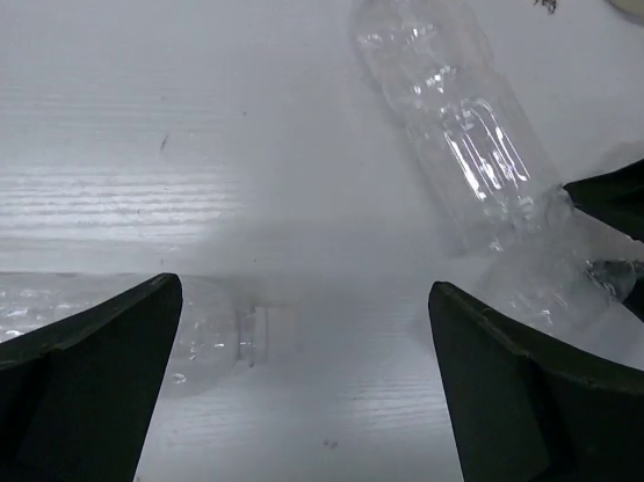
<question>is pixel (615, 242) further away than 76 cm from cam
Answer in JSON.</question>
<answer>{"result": false}</answer>
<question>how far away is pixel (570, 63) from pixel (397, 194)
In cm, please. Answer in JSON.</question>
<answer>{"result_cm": 16}</answer>
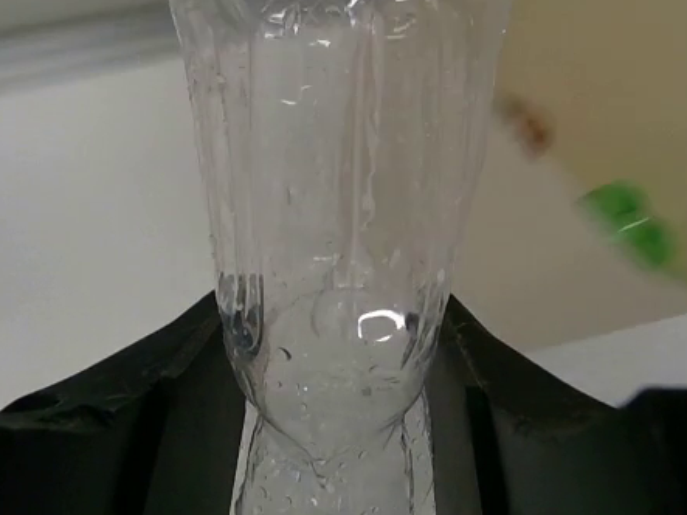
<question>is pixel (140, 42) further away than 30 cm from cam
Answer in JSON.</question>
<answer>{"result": true}</answer>
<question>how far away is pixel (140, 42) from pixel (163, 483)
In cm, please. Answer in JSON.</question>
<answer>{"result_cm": 48}</answer>
